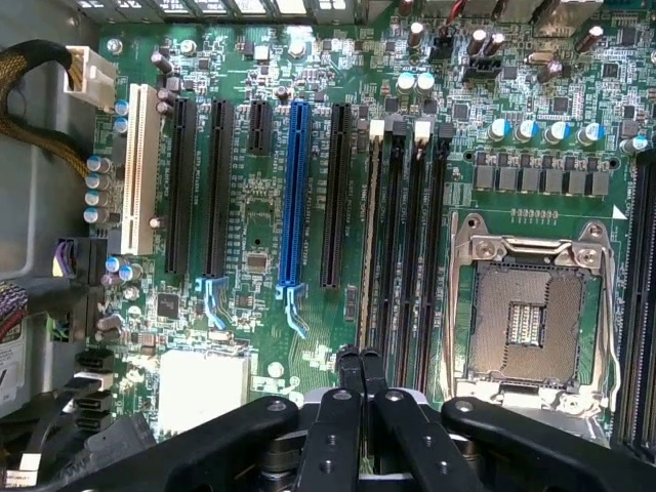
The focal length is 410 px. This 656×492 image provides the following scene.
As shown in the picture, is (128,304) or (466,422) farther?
(128,304)

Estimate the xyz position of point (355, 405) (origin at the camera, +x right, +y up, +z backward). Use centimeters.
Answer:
(0.7, -4.0, -10.4)

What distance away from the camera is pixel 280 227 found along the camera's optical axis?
0.208 m

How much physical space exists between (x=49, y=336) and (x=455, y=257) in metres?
0.214

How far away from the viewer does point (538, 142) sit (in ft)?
0.629

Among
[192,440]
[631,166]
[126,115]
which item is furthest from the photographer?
[126,115]

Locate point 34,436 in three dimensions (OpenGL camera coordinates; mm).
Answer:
(-133, -84, -181)

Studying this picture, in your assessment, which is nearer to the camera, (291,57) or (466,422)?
(466,422)

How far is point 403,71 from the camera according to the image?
0.199 m

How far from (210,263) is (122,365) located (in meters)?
0.080

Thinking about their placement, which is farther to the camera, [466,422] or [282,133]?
[282,133]

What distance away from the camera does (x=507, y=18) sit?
189mm

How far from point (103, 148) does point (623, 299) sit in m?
0.276

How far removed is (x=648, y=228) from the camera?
0.186 meters

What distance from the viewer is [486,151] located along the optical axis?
0.195 m

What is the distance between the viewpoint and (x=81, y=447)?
211mm

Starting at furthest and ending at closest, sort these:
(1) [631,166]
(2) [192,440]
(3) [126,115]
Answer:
(3) [126,115] → (1) [631,166] → (2) [192,440]

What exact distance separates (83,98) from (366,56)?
145 mm

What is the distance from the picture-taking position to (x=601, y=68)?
0.617 feet

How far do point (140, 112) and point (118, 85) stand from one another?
3.3 cm

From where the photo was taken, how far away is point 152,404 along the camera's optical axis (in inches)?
8.63

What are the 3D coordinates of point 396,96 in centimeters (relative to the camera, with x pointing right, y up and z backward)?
(3.4, 7.6, -20.0)

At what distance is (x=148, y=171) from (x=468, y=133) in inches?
6.39
